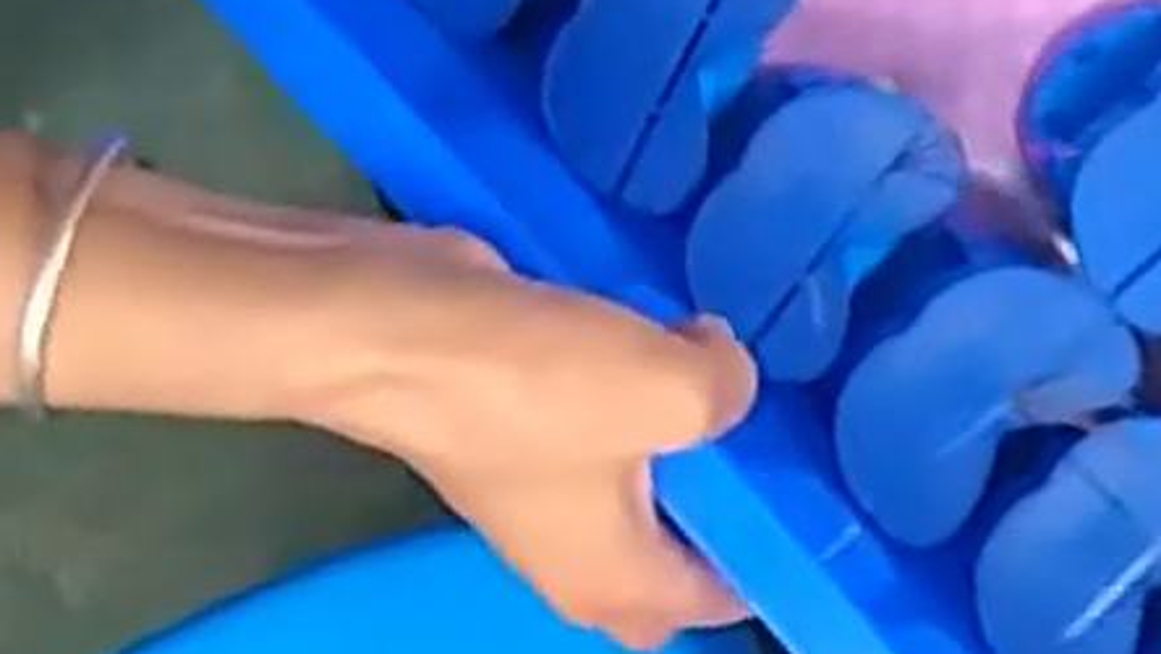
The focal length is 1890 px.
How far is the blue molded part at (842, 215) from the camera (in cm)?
60.1
